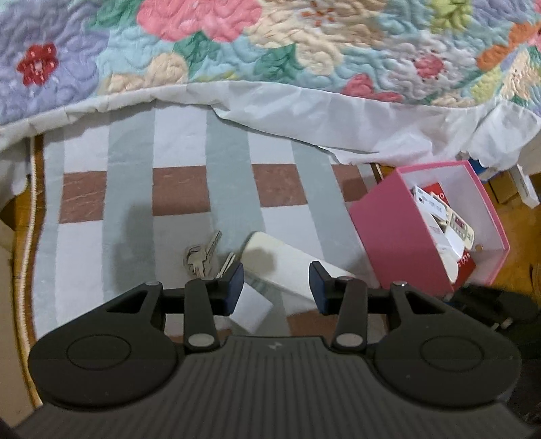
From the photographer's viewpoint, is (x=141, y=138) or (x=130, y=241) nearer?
(x=130, y=241)

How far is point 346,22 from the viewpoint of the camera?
231 millimetres

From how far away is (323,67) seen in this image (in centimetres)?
28.9

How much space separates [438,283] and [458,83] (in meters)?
0.303

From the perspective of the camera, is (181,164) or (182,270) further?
(181,164)

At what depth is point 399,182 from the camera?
0.889ft

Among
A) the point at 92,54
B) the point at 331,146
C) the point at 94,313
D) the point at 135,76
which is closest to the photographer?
the point at 94,313

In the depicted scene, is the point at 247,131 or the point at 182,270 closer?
the point at 182,270

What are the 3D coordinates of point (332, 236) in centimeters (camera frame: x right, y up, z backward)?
(8.1, -3.8, -33.9)

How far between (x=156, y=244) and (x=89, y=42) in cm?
23.9

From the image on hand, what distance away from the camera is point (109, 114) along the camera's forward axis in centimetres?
25.6

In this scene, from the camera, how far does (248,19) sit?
0.231 metres

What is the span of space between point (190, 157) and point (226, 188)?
0.216ft

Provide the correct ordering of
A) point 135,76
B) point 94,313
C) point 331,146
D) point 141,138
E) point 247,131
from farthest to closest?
1. point 331,146
2. point 247,131
3. point 141,138
4. point 135,76
5. point 94,313

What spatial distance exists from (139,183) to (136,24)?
19.4cm

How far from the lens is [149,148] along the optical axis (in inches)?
11.71

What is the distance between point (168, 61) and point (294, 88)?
167 mm

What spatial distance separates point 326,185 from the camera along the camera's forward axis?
0.377 m

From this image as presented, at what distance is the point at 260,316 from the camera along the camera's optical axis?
241mm

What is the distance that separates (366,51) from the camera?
264mm

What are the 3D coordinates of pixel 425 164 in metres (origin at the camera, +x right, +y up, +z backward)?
(0.218, 0.063, -0.312)

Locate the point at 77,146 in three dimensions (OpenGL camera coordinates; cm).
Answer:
(-25.5, 8.2, -24.9)

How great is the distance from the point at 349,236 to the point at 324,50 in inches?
10.05
